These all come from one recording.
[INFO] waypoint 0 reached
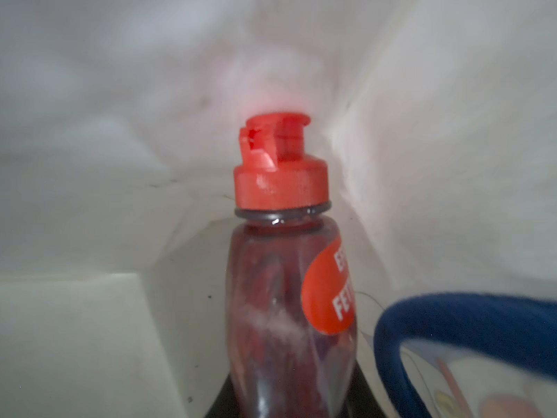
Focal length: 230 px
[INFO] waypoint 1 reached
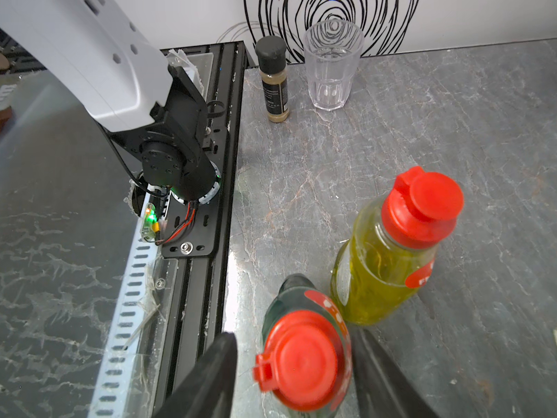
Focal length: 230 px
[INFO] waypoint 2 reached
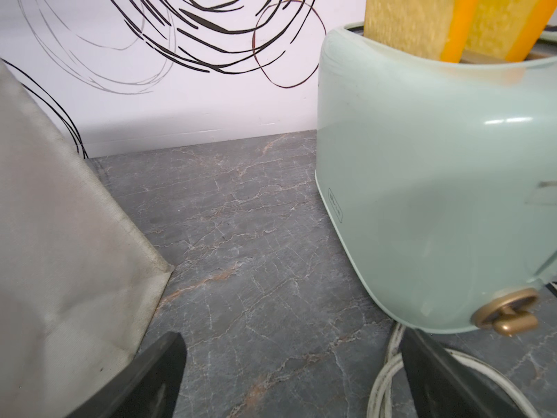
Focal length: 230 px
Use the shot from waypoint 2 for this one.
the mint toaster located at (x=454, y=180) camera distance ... 3.9 in
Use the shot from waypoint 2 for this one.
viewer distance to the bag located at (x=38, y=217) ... 5.4 in
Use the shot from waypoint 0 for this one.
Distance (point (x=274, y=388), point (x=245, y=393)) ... 0.3 in
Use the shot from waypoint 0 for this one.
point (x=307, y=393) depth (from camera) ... 2.2 in
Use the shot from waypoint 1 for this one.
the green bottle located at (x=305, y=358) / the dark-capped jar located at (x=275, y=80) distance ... 12.9 in
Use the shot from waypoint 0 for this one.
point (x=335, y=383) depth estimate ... 2.2 in
